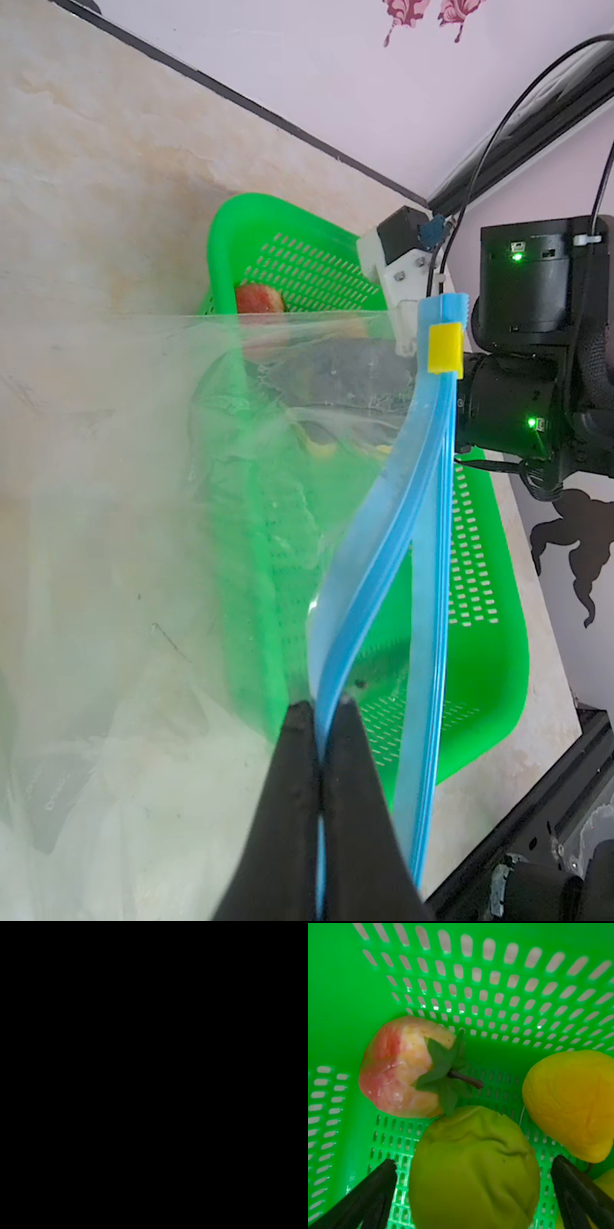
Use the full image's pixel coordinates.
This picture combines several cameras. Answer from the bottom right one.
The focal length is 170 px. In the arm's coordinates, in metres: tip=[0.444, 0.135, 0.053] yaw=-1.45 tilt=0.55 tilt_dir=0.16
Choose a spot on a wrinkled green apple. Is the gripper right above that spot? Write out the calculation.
Wrinkled green apple: at (468, 1148)
Going straight down, the gripper lands at: (472, 1166)
Gap right in the picture: about -0.001 m
Gap up in the picture: about 0.016 m
Picture right, in the arm's axes = (cos(yaw), sin(yaw)) = (cos(-1.45), sin(-1.45)) = (0.121, -0.993)
Picture up, in the arm's axes = (-sin(yaw), cos(yaw)) = (0.993, 0.121)
Move = gap right * picture right + gap up * picture up = -0.001 * (0.121, -0.993) + 0.016 * (0.993, 0.121) = (0.016, 0.003) m
New position = tip + move = (0.444, 0.135) + (0.016, 0.003) = (0.460, 0.138) m
Distance to move = sqrt(0.016^2 + 0.003^2) = 0.016 m
Lined up (within 0.02 m)? 0.016 < 0.02, so yes
